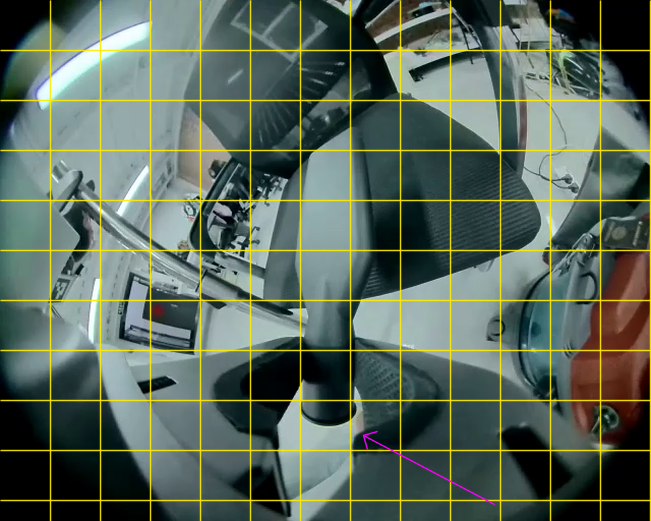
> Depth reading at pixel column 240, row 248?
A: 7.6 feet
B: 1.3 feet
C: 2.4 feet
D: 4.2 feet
A
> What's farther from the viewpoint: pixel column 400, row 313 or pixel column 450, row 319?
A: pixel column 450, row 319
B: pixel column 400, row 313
B
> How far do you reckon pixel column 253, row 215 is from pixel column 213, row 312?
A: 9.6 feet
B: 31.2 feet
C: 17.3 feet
A
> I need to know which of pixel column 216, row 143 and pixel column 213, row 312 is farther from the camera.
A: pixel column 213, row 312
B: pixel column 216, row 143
A
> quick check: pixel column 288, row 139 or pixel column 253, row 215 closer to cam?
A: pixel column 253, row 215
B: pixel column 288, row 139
B
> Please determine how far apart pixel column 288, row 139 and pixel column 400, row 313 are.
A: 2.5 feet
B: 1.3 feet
A
